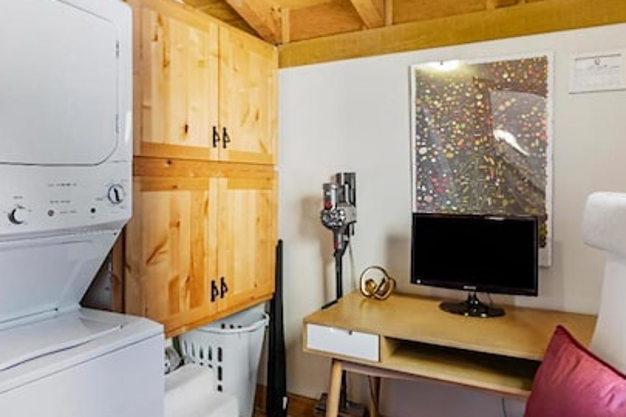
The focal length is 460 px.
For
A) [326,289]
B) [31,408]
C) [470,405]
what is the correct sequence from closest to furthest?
1. [31,408]
2. [470,405]
3. [326,289]

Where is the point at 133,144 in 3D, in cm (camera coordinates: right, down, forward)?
(-66, -24, 174)

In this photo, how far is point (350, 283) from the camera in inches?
93.2

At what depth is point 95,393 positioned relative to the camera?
123 cm

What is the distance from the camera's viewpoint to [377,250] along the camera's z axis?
7.53 ft

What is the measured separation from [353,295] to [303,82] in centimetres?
117

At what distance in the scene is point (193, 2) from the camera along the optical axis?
7.93ft

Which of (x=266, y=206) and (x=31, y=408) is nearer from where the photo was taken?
(x=31, y=408)

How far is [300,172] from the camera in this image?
2527 millimetres

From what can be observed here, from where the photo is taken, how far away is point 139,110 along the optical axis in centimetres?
175

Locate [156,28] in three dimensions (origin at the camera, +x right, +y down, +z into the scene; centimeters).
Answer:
(-59, -69, 179)

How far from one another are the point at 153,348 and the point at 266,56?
1620 millimetres

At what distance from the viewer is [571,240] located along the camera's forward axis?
185cm

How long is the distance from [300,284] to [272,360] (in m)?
0.43

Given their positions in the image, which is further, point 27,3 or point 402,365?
point 402,365

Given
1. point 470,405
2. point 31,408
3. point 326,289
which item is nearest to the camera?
point 31,408

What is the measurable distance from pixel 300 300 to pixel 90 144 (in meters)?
1.47

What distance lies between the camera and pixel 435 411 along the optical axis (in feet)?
7.11

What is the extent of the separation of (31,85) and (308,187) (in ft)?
4.86

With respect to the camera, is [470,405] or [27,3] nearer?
[27,3]

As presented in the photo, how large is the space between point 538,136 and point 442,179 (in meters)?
0.45

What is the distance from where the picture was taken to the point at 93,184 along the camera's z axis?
54.6 inches

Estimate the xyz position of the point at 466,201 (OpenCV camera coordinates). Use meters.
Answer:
(0.71, -0.03, 2.06)
